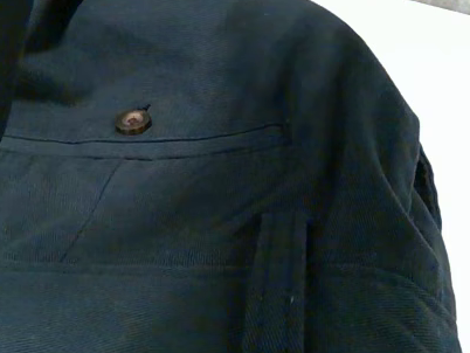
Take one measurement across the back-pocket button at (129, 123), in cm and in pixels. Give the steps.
Actual span ≈ 1.5 cm
Edges: (116, 128), (149, 117)
Span in pixels = √((149 - 116)² + (128 - 117)²) = 35 px
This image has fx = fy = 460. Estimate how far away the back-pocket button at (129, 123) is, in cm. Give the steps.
Depth = focal length · actual span / span in pixels = 460 · 1.5 / 35 = 19.7 cm
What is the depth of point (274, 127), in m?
0.182
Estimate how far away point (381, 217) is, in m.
0.143
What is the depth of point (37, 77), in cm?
22.4
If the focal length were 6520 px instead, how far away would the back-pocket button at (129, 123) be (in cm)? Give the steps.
Depth = focal length · actual span / span in pixels = 6520 · 1.5 / 35 = 279.4 cm
